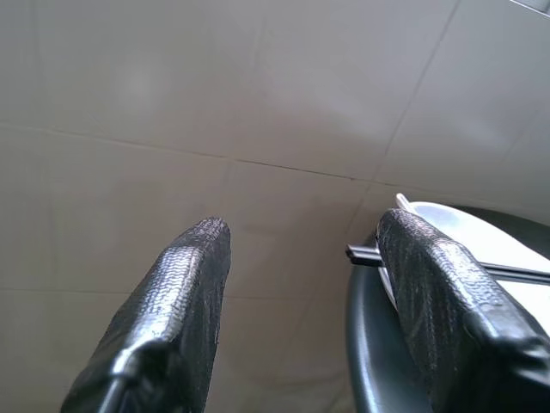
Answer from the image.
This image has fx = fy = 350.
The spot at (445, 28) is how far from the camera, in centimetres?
About 35.3 cm from the camera.

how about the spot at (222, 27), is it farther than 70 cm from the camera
No

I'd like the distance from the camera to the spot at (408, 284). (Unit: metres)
Estimated at 0.081 m.

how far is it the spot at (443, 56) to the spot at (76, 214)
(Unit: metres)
Somewhere around 0.448 m.

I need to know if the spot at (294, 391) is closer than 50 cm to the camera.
No

